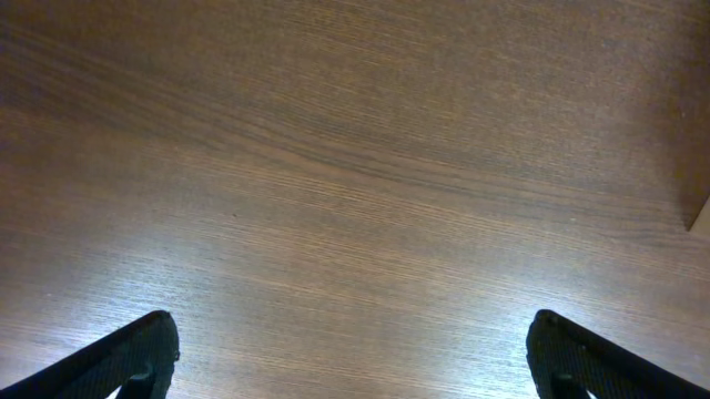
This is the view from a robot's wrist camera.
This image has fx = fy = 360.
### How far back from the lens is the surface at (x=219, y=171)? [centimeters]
28.4 centimeters.

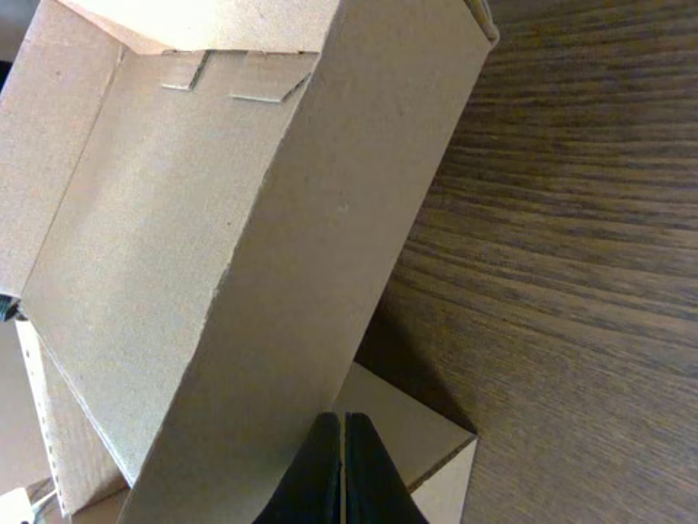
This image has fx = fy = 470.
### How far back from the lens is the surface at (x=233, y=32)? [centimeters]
14.5 centimeters.

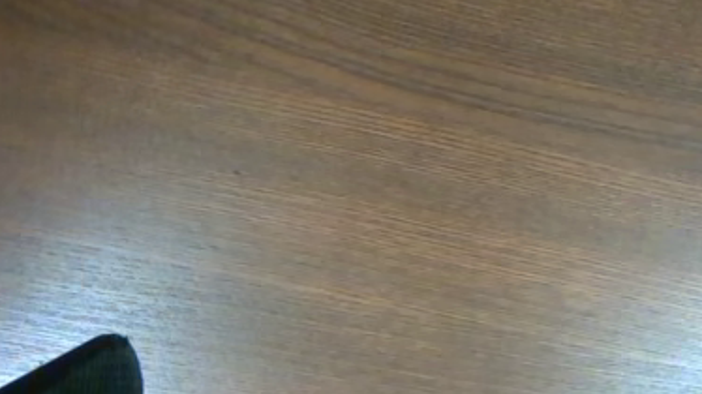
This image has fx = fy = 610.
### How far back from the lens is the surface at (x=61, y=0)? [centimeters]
29.1 centimeters.

